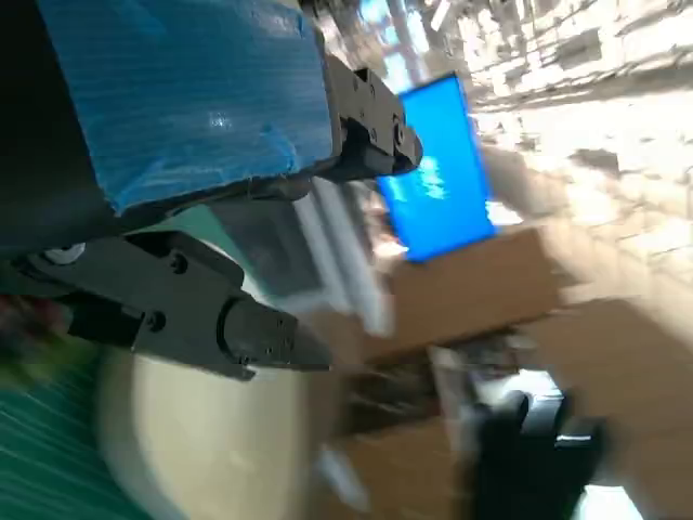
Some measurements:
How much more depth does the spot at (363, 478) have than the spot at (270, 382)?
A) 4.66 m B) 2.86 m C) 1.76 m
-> C
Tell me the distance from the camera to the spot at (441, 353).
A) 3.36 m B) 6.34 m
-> A
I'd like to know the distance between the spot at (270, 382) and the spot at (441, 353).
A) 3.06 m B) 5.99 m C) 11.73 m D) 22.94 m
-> A
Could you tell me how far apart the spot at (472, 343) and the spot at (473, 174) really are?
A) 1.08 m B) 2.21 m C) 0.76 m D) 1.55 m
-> B
